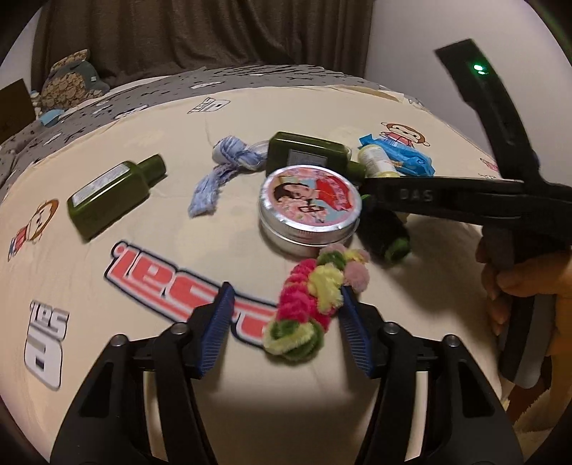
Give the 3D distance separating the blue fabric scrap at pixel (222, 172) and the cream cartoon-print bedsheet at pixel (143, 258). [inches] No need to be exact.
4

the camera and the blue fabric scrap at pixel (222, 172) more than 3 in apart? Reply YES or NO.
YES

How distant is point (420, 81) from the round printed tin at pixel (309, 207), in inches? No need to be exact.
65

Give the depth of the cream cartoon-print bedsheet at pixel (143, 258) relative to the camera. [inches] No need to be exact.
5

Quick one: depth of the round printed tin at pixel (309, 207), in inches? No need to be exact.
5

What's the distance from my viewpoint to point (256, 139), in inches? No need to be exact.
10

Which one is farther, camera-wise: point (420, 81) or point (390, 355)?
point (420, 81)

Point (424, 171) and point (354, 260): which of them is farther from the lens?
point (424, 171)

